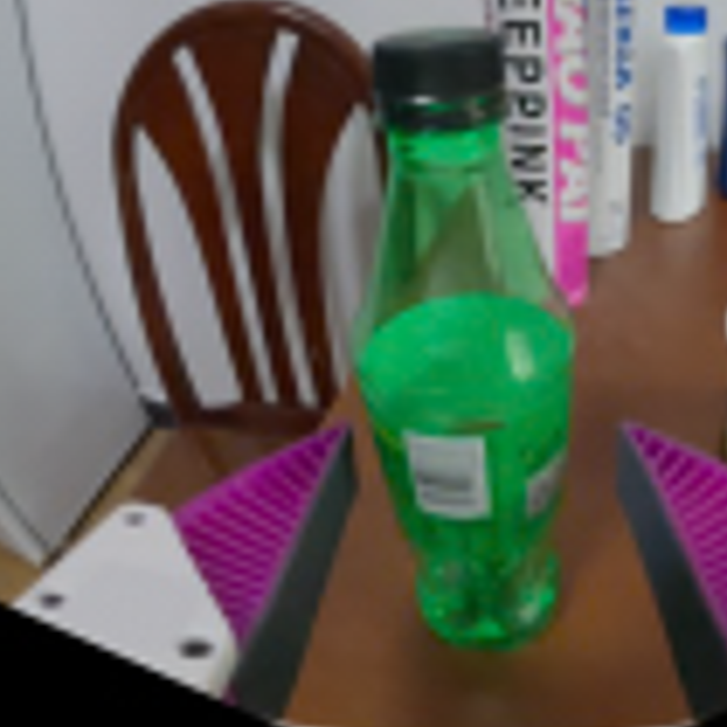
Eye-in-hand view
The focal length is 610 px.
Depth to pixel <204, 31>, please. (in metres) 0.651m
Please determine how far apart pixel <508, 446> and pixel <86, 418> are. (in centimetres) 137.8cm
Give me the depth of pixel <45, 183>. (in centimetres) 112.6cm
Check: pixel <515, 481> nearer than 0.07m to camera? Nope
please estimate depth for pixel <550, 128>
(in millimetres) 352mm
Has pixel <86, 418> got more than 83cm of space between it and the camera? Yep
